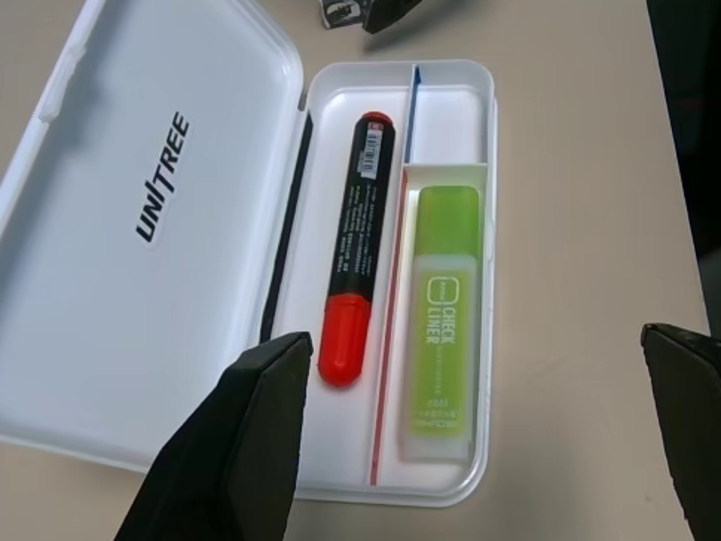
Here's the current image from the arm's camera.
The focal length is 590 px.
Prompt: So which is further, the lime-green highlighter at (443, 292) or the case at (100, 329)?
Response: The lime-green highlighter.

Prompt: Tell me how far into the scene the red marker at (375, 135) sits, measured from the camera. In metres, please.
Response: 0.250 metres.

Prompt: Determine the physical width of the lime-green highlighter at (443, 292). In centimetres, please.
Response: 2.5 centimetres.

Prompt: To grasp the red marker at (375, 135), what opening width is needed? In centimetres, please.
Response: 1.7 centimetres.

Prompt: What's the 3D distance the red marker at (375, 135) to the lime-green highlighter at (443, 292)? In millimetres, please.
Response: 80 millimetres.

